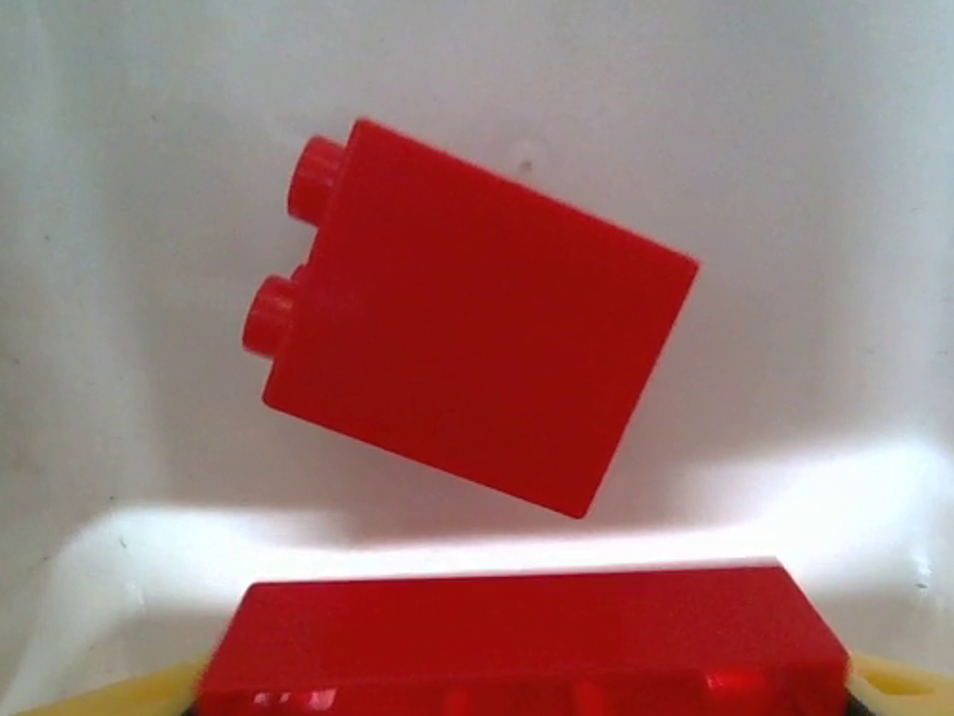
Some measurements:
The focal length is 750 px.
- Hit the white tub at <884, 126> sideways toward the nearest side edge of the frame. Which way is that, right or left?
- Right
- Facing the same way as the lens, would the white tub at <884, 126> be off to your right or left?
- Right
